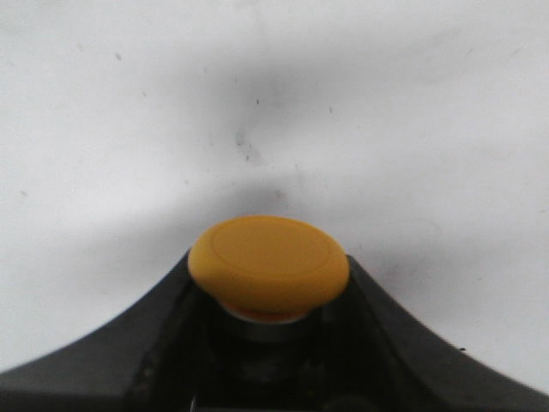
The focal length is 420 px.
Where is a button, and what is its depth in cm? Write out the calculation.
Location: (275, 268)
Endpoints: (189, 268), (348, 268)
Size in the image = 348 − 189 = 159 px
True size ≈ 3.8 cm
Depth = focal length × true size / size in the image = 420 × 3.8 / 159 = 10.0 cm
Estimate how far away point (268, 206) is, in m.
0.176
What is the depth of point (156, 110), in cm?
16.6
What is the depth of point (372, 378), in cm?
7.9
